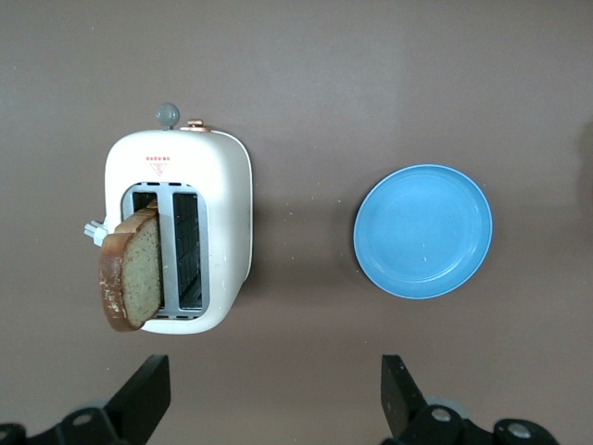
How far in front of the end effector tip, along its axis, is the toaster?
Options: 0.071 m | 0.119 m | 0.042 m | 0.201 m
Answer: 0.201 m
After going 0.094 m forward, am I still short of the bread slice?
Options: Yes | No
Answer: Yes
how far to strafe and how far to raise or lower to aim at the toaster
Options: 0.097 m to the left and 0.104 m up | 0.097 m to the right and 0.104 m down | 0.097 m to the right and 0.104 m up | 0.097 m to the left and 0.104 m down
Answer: 0.097 m to the left and 0.104 m up
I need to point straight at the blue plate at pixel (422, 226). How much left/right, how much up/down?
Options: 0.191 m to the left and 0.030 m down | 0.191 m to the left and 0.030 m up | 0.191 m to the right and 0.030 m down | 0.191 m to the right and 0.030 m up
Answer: 0.191 m to the right and 0.030 m up
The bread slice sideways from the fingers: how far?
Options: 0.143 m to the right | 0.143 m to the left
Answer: 0.143 m to the left
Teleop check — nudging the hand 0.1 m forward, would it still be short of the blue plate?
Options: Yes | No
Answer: Yes
